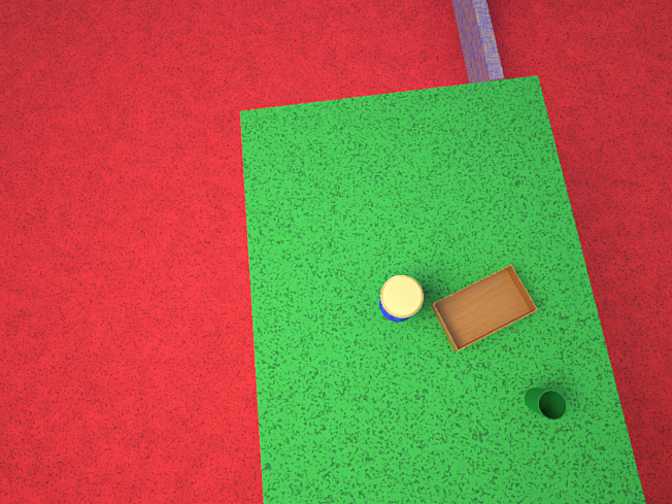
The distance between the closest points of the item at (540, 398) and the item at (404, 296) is 23.1 centimeters.
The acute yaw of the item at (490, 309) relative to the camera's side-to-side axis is 25°.
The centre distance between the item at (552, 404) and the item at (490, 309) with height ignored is 17.7 centimeters.
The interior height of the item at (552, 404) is 6.3 centimeters.
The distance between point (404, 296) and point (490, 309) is 20.3 centimeters.
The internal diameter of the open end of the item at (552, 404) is 4.2 centimeters.
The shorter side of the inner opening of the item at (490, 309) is 8.6 centimeters.
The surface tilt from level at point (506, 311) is 0°.
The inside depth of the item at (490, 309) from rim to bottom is 2.9 centimeters.
